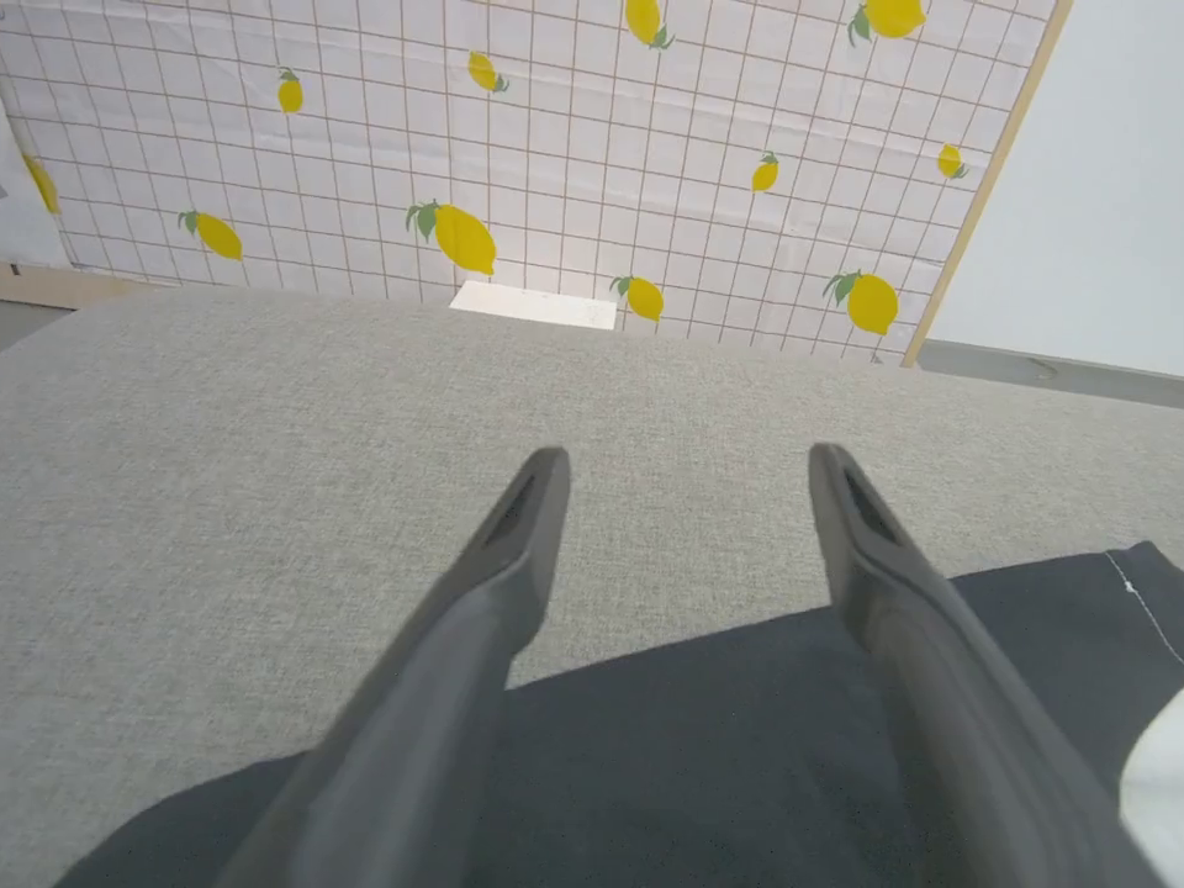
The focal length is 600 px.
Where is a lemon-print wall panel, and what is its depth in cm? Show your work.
Position in the image: (495, 148)
Edges: (54, 183), (984, 183)
Size in pixels = 984 - 54 = 930 px
Real size ≈ 122.1 cm
Depth = focal length · real size / size in pixels = 600 · 122.1 / 930 = 78.8 cm
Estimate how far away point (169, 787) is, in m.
0.136
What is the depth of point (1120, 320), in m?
1.096
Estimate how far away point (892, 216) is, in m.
0.800
